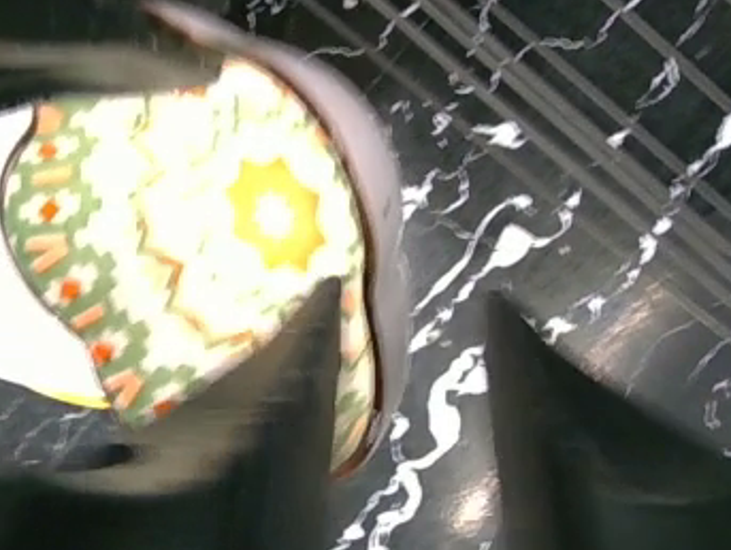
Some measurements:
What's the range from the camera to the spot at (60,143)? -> The depth is 17.9 cm.
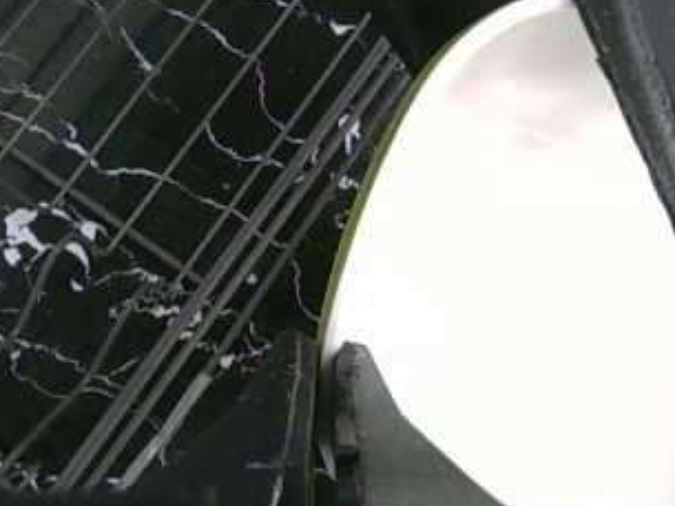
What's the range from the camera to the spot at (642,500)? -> The depth is 16.5 cm.
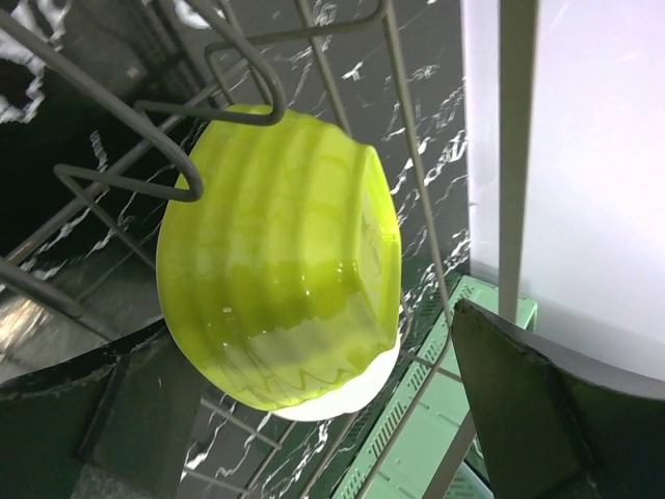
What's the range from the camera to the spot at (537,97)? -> The depth is 31.8 cm.
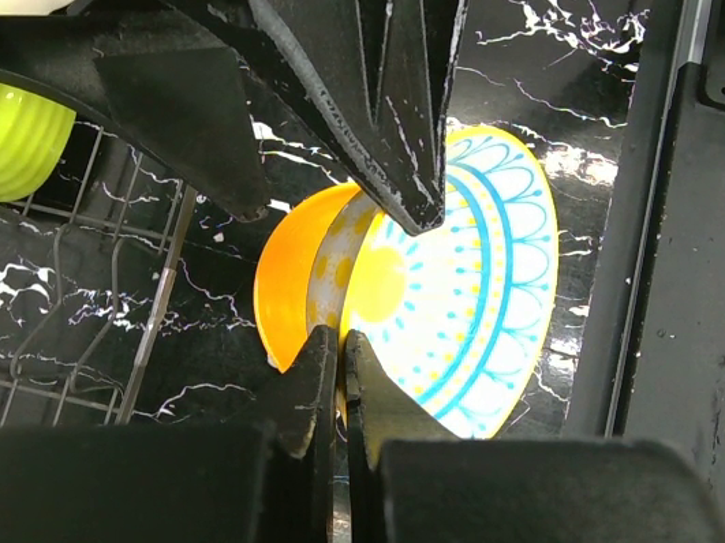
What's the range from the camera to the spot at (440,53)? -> The depth is 12.9 cm.
